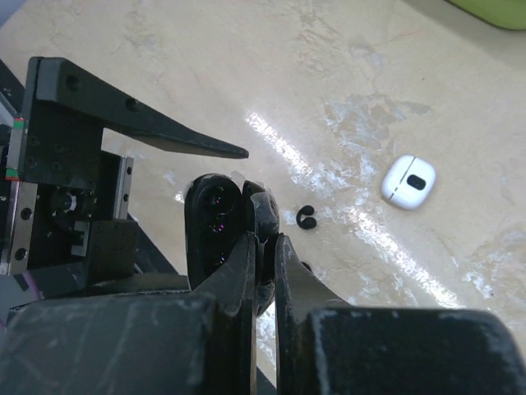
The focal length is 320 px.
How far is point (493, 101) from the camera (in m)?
0.35
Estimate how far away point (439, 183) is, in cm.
34.3
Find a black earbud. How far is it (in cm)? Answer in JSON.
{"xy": [309, 222], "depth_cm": 35.3}
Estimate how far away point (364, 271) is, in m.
0.34
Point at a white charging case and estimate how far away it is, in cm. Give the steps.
Location: (408, 183)
Edge pixels: (395, 204), (422, 160)
Span in the image = √((422 − 395)² + (204 − 160)²) = 52 px
Real span ≈ 5.3 cm
Depth = focal length × real span / span in the image = 320 × 5.3 / 52 = 32.6 cm
